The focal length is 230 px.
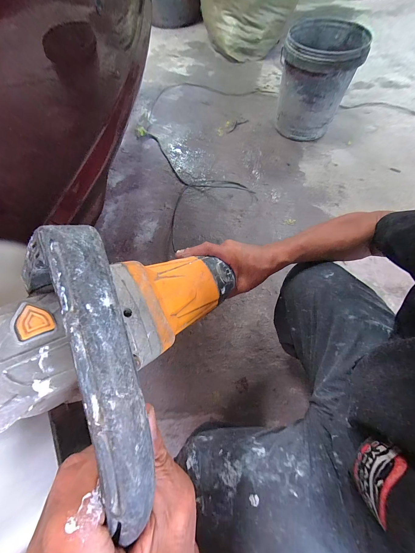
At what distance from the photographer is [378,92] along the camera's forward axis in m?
1.188

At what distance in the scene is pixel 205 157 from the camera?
1013 mm

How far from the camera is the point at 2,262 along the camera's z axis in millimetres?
207

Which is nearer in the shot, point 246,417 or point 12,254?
point 12,254

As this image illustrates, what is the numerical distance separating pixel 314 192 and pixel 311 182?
0.166 ft

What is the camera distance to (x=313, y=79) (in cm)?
82.9

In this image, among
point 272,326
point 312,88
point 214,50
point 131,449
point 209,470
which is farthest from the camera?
point 214,50

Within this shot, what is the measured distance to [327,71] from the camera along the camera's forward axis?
0.799 metres

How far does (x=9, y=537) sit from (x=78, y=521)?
14.6 centimetres

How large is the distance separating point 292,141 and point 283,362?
96.2 cm

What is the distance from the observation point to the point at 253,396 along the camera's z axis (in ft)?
2.028

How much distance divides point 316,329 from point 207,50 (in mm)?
1679

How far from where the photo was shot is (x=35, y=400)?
0.129m

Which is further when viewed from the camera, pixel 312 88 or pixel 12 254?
pixel 312 88

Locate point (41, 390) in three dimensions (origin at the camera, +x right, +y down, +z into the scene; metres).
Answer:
(-0.097, 0.067, 0.132)

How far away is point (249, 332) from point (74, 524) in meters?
0.634

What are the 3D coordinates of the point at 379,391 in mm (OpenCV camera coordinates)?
(202, 135, 265)

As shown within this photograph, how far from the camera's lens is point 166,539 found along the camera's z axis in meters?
0.117

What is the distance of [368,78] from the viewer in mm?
1263

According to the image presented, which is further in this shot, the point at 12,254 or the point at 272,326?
the point at 272,326

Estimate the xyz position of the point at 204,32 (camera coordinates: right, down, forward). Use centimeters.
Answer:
(-1.5, -138.8, 128.0)

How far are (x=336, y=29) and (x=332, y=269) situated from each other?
1.137 metres

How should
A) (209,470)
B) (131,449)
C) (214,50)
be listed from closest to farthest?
(131,449), (209,470), (214,50)
